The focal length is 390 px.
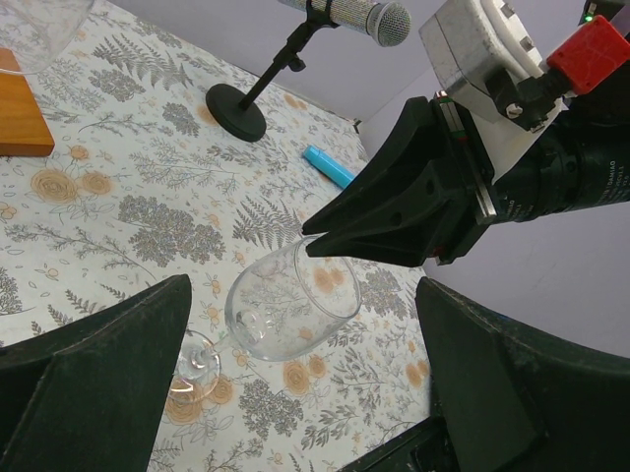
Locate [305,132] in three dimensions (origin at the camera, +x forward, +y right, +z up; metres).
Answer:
(0.819, -0.003, 0.228)

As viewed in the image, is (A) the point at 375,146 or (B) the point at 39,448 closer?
(B) the point at 39,448

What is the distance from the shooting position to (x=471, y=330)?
101 millimetres

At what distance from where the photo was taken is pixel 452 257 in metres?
0.251

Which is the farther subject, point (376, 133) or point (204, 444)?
point (376, 133)

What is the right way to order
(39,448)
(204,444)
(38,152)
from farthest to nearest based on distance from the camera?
(38,152), (204,444), (39,448)

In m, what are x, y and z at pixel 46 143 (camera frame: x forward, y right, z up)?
(0.364, -0.248, 0.092)

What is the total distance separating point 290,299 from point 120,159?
31.3 centimetres

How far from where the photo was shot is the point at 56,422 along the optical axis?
71mm

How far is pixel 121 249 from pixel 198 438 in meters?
0.194

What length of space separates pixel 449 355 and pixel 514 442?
0.037 m

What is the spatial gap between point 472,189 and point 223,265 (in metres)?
0.341

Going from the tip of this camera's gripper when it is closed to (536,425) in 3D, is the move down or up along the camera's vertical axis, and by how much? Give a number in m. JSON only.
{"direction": "down", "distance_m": 0.017}

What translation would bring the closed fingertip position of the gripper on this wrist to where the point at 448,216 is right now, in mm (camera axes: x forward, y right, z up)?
(56, 76, 30)

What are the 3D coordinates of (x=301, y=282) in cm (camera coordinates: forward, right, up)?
(24.2, -0.3, -2.7)

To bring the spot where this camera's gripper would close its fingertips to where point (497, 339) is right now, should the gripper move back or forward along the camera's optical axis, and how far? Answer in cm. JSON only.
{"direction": "back", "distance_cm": 6.2}

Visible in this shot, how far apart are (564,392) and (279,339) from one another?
0.194 meters

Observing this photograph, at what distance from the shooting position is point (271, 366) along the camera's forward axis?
441 millimetres

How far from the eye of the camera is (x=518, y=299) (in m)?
0.797

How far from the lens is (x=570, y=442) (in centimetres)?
6.4

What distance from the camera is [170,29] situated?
0.667 m

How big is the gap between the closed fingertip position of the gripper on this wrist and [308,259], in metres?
0.111

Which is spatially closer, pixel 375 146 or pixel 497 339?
pixel 497 339

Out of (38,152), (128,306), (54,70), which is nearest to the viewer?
(128,306)

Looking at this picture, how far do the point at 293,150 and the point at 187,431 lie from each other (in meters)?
0.530

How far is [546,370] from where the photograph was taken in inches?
2.72

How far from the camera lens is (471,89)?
0.148 meters
